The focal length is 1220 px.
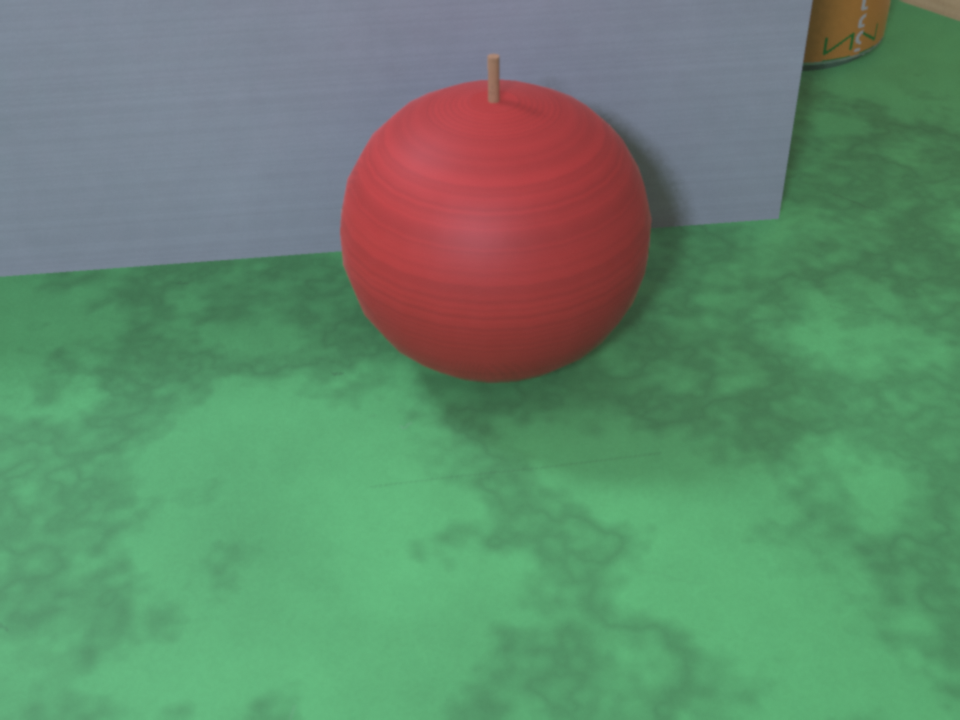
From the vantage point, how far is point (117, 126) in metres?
0.309

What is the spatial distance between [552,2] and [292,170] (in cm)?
8.0

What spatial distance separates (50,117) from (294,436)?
0.105 metres

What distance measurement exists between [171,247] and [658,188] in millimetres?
134

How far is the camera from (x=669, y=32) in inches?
12.23

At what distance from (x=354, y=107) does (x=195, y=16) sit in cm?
4.5

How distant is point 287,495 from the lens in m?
0.263

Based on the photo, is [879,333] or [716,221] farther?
[716,221]

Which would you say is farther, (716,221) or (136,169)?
(716,221)

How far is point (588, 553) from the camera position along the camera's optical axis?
9.76 inches

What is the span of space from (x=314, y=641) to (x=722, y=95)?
0.594 feet

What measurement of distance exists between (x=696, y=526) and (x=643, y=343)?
0.063 meters

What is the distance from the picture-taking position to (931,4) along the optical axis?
0.465m

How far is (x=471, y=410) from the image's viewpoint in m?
0.284

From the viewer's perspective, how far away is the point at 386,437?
27.7cm

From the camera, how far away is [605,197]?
0.843 ft

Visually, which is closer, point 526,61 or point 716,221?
point 526,61

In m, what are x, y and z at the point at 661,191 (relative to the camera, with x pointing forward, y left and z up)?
(0.339, -0.050, 0.047)

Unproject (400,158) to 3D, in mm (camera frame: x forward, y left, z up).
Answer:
(258, 17, 43)

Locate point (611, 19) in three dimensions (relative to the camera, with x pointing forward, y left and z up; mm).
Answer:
(307, -33, 85)

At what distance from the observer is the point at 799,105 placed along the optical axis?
0.405 m
